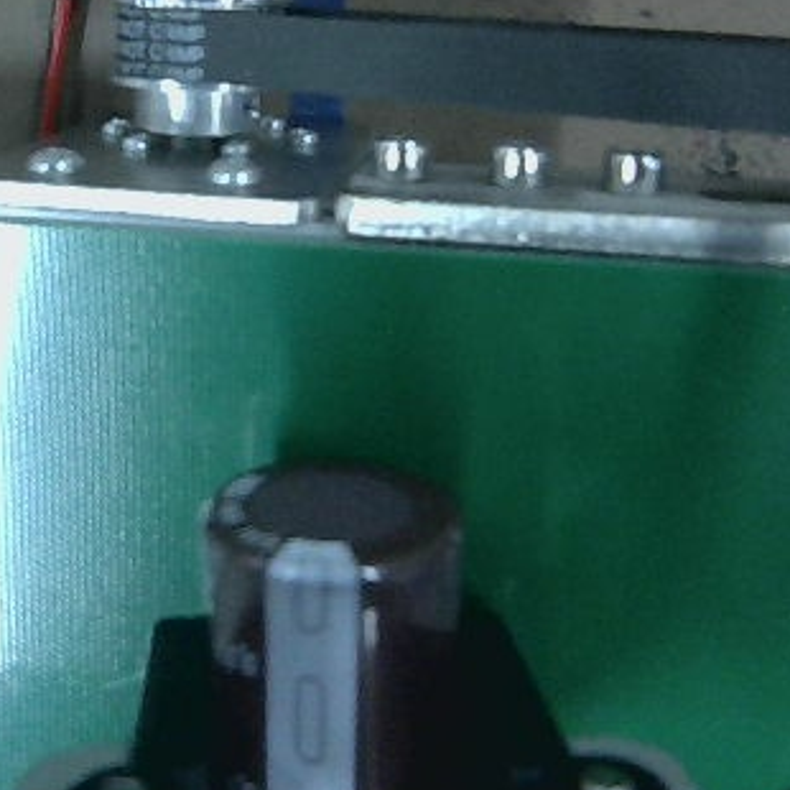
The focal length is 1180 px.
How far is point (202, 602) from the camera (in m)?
0.16
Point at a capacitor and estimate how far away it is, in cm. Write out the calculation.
Pixel: (330, 623)
Edges: (212, 665), (454, 665)
Size in pixels = 454 - 212 = 242 px
Physical size ≈ 2.8 cm
Distance = focal length · physical size / size in pixels = 1180 · 2.8 / 242 = 13.7 cm
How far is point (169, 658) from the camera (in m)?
0.14
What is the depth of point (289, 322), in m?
0.15
